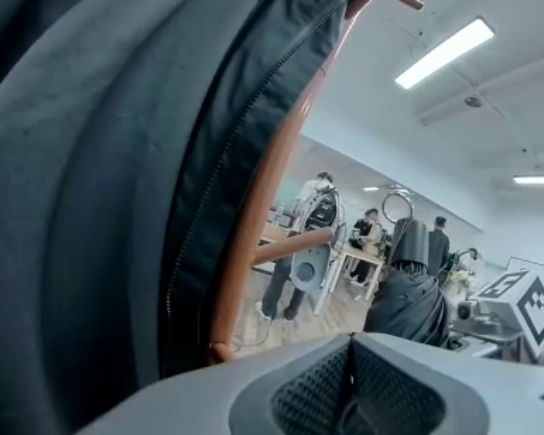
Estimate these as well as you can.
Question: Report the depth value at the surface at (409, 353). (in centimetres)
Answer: 6.3 centimetres

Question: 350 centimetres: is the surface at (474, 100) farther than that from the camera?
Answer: No

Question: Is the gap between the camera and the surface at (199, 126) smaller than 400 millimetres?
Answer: Yes

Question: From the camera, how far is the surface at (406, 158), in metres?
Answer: 3.127 metres

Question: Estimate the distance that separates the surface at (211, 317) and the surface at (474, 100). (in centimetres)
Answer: 282.2 centimetres

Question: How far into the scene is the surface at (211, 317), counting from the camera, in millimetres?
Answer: 207 millimetres

